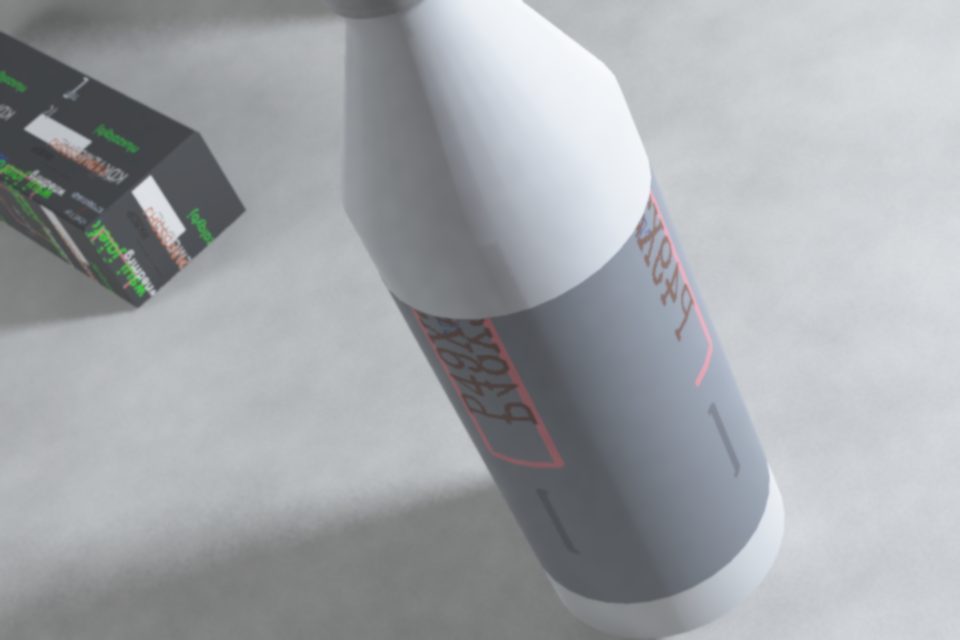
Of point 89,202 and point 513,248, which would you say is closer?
point 513,248

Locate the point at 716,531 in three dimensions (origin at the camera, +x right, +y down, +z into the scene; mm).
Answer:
(54, 48, 442)

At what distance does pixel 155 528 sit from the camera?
0.546 metres

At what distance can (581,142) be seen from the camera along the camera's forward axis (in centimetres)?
37.1

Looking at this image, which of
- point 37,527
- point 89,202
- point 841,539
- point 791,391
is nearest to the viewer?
point 841,539

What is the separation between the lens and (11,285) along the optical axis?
64.8cm

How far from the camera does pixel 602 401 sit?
0.403 metres

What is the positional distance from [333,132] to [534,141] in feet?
0.934

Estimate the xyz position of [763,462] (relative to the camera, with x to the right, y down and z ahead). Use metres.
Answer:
(0.067, 0.034, 0.459)

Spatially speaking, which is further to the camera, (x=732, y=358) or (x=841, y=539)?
(x=732, y=358)

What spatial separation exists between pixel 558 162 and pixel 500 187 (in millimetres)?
12

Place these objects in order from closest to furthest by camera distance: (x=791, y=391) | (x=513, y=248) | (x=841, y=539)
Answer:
(x=513, y=248), (x=841, y=539), (x=791, y=391)

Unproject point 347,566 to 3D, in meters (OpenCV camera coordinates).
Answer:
(-0.035, 0.065, 0.511)

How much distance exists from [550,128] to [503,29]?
0.021 metres

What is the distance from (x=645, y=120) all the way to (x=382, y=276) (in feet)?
0.698

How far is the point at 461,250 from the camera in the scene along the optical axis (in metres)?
0.371

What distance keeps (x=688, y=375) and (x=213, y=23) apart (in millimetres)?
352

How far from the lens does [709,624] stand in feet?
1.507

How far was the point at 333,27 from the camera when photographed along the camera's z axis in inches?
26.96

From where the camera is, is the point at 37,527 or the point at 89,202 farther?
the point at 89,202

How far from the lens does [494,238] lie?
1.211 ft

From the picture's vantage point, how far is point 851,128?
557mm

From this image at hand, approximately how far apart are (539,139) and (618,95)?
0.026 metres
